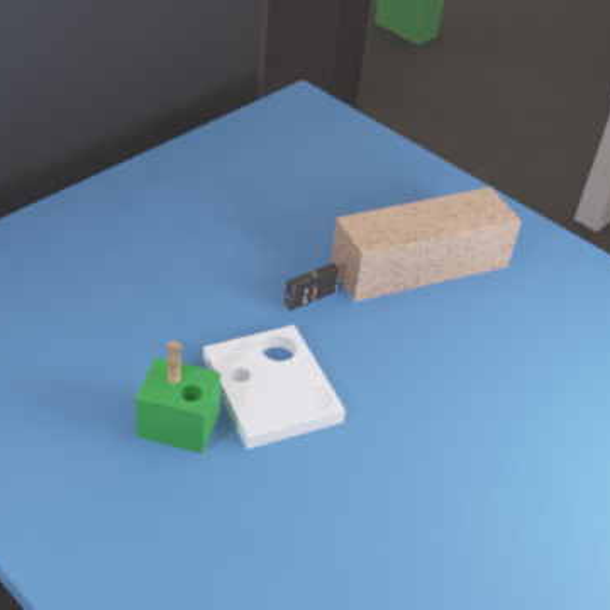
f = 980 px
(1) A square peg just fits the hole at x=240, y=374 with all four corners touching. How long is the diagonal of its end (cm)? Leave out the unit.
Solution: 2.1
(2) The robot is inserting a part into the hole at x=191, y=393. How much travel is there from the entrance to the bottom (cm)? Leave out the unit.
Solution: 1.7
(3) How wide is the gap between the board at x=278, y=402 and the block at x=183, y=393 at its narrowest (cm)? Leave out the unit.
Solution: 0.9
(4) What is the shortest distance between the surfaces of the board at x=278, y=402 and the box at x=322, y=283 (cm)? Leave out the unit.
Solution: 3.8
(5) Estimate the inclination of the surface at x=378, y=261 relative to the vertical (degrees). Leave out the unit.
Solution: 0
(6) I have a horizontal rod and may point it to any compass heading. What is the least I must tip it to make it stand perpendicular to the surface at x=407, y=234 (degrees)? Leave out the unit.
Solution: 89
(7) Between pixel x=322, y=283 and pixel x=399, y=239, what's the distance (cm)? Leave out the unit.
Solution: 9.5
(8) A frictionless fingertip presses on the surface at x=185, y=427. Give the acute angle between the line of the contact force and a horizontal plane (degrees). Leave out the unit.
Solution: 0
